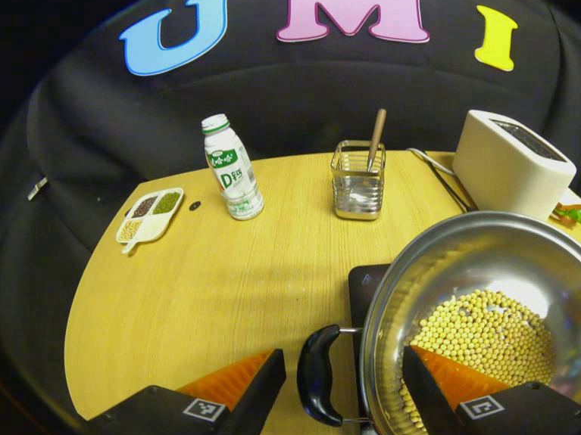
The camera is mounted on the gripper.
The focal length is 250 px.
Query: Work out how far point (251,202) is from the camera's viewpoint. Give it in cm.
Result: 41.0 centimeters
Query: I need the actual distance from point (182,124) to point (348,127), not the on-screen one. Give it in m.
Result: 0.433 meters
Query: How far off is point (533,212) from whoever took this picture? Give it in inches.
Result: 8.4 inches
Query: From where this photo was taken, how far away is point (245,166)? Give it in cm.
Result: 36.9 centimeters
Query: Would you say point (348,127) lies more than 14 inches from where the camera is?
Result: yes
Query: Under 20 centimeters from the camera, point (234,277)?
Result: no
